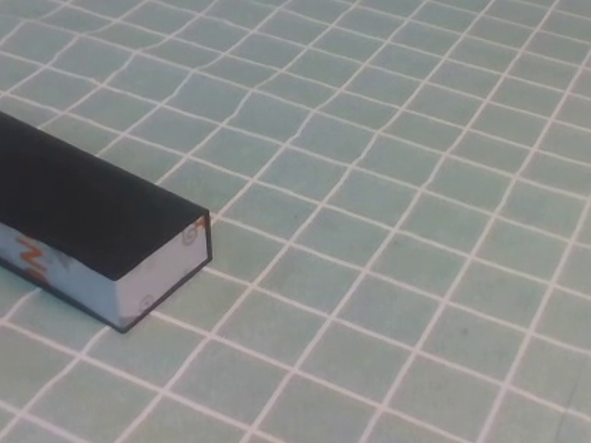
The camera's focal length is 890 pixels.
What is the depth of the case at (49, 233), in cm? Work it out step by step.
Physical size ~ 7.7 cm
Opposite edges: (28, 279), (88, 153)
Size in the image = sqrt((88 - 28)**2 + (279 - 153)**2) = 140 px
Depth = focal length * physical size / size in the image = 890 * 7.7 / 140 = 49.0 cm
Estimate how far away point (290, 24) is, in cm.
69.5
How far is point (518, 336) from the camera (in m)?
0.460
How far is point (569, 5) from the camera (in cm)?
75.0
